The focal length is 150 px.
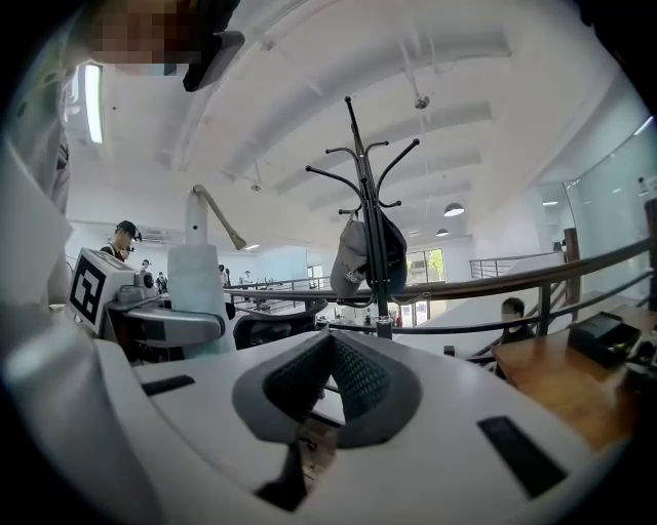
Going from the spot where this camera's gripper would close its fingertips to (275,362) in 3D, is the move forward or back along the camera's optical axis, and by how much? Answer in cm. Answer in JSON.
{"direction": "back", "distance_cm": 3.9}

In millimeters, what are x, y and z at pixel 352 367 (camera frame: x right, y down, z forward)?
(13, 67, 84)

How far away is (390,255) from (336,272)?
0.19 m

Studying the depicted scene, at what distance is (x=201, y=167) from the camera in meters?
2.58

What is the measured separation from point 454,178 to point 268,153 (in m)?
4.86

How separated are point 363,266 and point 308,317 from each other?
9.14 inches

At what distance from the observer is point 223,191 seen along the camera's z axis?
3.46m

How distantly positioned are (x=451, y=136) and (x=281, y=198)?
473.6 cm

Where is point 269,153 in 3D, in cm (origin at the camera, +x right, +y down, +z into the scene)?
(-129.3, -222.2, 276.2)

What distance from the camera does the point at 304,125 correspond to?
7.365 feet

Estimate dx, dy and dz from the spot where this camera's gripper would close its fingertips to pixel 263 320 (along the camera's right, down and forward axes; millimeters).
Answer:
(-181, 118, 288)

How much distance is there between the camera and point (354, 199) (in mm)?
4864

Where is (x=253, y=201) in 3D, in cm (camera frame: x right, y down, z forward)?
(-233.7, -172.5, 420.5)

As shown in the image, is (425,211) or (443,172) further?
(425,211)

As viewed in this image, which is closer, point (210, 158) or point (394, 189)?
point (210, 158)

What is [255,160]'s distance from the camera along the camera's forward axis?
2.83 metres

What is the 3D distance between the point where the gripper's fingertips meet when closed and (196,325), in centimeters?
13.1

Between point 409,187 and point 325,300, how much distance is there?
4.80m

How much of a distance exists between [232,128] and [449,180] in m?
5.35

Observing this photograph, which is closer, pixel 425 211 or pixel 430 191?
pixel 430 191

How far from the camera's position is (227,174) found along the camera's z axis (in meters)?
2.98

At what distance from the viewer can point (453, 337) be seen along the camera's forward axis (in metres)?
1.78

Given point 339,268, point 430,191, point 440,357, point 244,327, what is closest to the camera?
point 440,357

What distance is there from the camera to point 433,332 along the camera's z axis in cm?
66.0

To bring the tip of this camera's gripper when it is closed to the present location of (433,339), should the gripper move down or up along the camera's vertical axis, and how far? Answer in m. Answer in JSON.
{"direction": "down", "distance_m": 1.151}

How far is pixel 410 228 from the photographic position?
5927 millimetres

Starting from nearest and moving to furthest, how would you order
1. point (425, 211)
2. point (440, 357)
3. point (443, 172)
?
1. point (440, 357)
2. point (443, 172)
3. point (425, 211)
